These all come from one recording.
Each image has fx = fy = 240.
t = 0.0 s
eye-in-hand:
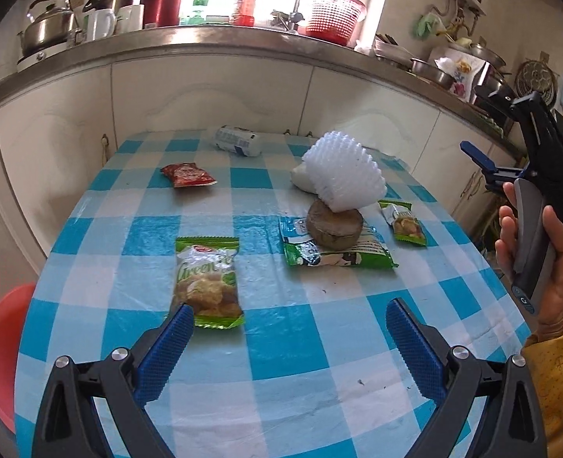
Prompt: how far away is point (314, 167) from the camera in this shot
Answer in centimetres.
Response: 25.3

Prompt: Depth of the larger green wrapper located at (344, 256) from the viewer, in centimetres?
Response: 21.9

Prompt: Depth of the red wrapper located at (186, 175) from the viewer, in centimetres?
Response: 27.2

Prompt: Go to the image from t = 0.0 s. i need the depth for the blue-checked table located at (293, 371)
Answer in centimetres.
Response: 14.3

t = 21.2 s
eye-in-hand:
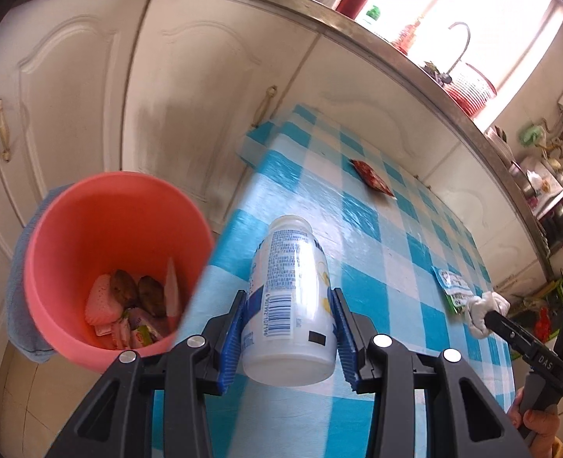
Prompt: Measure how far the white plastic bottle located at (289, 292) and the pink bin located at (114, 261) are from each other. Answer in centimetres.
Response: 37.9

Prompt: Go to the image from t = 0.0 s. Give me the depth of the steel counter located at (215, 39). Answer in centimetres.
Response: 30.6

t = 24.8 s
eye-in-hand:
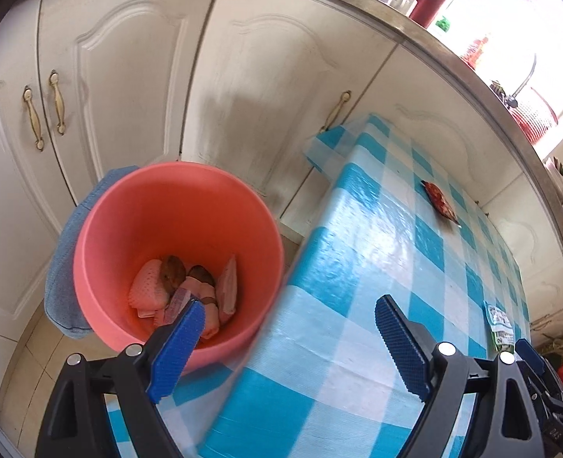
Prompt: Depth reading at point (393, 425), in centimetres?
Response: 10.7

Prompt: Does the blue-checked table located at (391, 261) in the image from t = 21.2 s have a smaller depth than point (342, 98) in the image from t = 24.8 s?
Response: Yes

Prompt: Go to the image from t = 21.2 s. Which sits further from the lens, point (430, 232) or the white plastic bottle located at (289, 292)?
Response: point (430, 232)

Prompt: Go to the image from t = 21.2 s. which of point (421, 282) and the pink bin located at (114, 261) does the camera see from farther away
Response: pink bin located at (114, 261)

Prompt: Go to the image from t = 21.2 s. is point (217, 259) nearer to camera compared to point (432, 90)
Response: Yes

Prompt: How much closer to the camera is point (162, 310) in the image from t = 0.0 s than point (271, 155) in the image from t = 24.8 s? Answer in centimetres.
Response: 46.4

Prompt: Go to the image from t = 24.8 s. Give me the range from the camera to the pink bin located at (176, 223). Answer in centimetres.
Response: 33.4

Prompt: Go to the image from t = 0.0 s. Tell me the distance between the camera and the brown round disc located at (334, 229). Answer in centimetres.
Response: 21.9

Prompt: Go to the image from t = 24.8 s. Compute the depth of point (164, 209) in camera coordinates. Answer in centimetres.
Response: 30.0

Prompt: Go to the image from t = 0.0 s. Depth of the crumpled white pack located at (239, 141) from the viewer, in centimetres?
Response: 35.0

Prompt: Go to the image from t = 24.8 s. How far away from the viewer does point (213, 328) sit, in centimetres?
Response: 32.3

